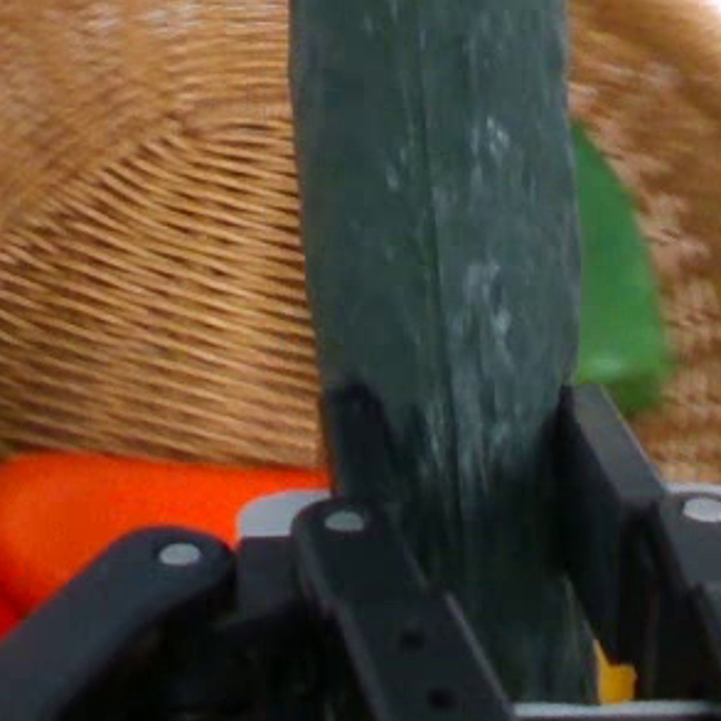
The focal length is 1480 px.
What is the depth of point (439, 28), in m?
0.176
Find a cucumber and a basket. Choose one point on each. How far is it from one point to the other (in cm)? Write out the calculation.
Cucumber: at (429, 156), depth ≈ 17.6 cm
Basket: at (55, 207), depth ≈ 39.9 cm
Difference across the image ≈ 7.1 cm
Depth difference = 39.9 - 17.6 = 22.3 cm
Distance = sqrt(difference across the image^2 + depth difference^2) = sqrt(7.1^2 + 22.3^2) = 23.4 cm
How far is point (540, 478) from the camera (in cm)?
18.0
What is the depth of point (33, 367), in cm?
39.0
